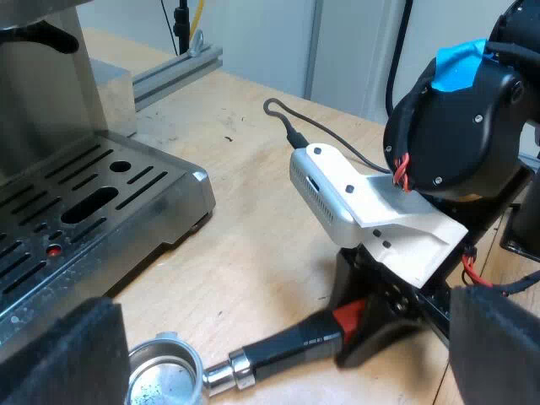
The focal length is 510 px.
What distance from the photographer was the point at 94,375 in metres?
0.10

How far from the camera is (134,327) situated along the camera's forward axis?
0.40m

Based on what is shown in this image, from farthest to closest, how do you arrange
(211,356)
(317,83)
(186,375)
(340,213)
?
(317,83) → (211,356) → (186,375) → (340,213)

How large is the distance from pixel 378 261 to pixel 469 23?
106.2 cm

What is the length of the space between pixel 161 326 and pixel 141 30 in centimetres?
110.5

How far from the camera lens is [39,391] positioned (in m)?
0.08

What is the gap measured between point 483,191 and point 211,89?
0.54 meters

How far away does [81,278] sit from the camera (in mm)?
371

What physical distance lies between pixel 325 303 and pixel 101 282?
0.597 feet

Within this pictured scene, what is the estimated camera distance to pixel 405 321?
13.20 inches

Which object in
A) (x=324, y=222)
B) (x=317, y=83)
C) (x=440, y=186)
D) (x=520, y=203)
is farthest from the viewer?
(x=317, y=83)

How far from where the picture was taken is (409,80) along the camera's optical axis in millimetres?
1356

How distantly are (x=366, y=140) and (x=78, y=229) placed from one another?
0.39m

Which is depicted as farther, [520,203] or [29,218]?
[520,203]

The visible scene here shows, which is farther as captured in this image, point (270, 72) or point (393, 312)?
point (270, 72)

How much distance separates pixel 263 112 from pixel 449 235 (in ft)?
1.43

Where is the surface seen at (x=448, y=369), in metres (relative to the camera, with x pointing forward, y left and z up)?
(0.396, -0.132, -0.119)

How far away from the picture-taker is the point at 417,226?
298 mm

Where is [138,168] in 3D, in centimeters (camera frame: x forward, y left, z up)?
(46.8, 12.6, 4.3)

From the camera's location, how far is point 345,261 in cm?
37.1

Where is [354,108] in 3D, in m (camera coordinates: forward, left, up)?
(1.376, -0.209, 0.287)

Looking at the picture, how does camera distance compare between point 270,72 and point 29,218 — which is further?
point 270,72

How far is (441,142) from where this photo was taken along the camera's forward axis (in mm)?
254
